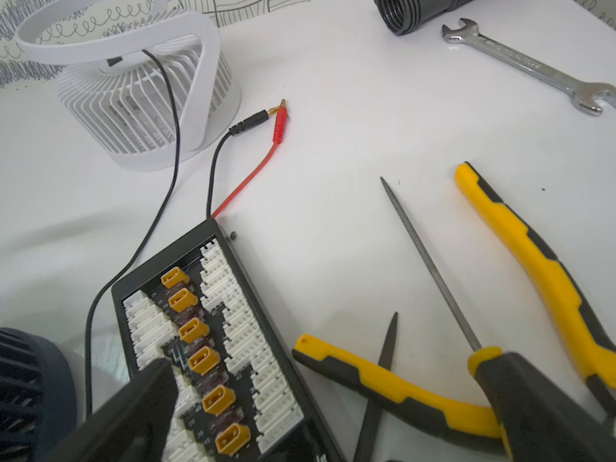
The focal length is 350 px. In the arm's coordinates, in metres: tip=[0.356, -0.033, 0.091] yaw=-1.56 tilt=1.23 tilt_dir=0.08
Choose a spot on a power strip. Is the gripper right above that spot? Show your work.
Power strip: pixel (250, 441)
Going straight down, the gripper lands at: (369, 434)
Error right in the picture ≈ -0.051 m
Error up in the picture ≈ -0.002 m
Picture right, in the arm's axes = (cos(yaw), sin(yaw)) = (cos(-1.56), sin(-1.56)) = (0.011, -1.000)
Picture up, in the arm's axes = (-sin(yaw), cos(yaw)) = (1.000, 0.011)
Move = error right × picture right + error up × picture up = -0.051 × (0.011, -1.000) + (-0.002) × (1.000, 0.011) = (-0.003, 0.051) m
Goal = tip + move = (0.356, -0.033) + (-0.003, 0.051) = (0.353, 0.018) m
Distance to move = √((-0.003)² + 0.051²) = 0.051 m
Lined up (within 0.02 m)? 0.051 ≥ 0.02, so no
